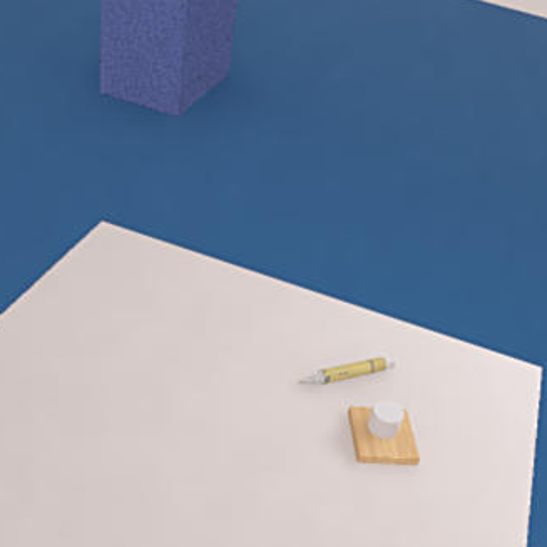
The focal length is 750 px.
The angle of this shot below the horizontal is 35°.
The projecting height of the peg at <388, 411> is 0.024 metres.
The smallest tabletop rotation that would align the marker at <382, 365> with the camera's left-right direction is 25°.
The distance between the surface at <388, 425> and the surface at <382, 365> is 0.109 metres.
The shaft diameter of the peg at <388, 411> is 0.031 metres.
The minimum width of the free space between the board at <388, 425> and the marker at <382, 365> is 0.040 metres.
